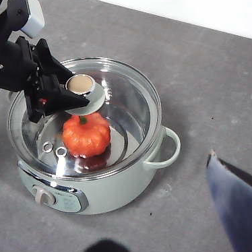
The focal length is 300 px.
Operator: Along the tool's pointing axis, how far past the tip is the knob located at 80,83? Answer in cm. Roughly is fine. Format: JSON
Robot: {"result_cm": 30}
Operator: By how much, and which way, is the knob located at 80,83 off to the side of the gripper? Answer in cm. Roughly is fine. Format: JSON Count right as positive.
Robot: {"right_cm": -3}
